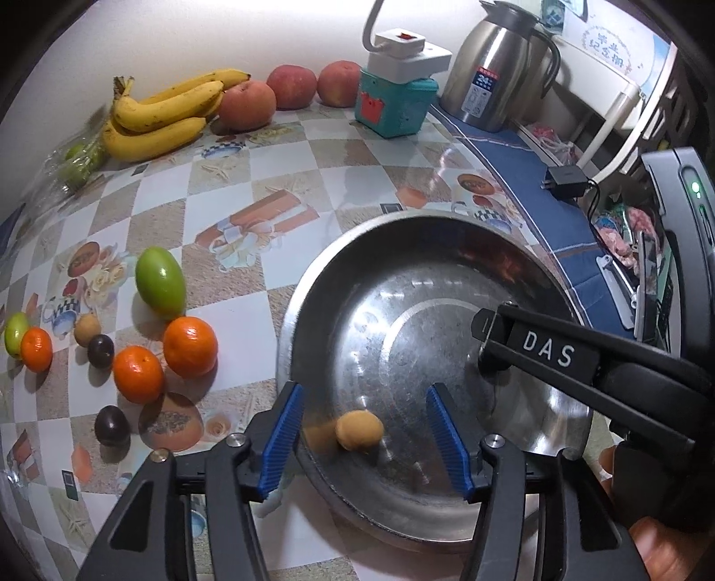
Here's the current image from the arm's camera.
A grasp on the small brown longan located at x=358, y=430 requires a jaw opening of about 3 centimetres.
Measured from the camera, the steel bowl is 19 centimetres away.
